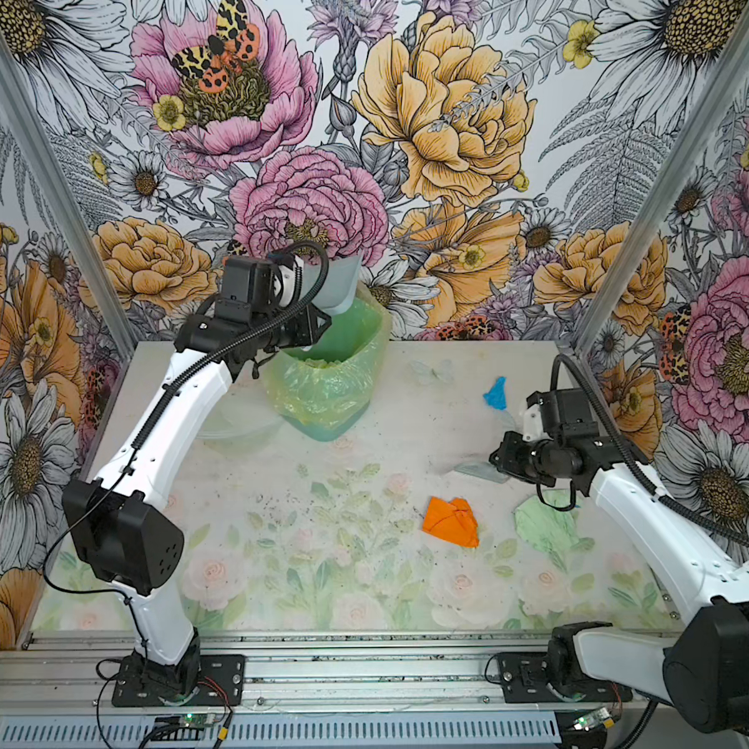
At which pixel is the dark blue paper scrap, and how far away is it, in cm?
(496, 397), 112.0 cm
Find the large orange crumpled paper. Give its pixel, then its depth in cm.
(454, 522), 92.2 cm
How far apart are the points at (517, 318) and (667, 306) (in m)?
0.33
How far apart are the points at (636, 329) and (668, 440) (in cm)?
25.9
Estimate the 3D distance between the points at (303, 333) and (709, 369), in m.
0.75
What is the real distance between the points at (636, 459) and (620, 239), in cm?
69.1
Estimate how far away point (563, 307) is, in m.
1.20
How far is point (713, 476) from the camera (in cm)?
85.4
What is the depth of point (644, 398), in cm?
104.8
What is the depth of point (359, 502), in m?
0.96
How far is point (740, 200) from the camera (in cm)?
79.3
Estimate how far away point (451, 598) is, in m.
0.84
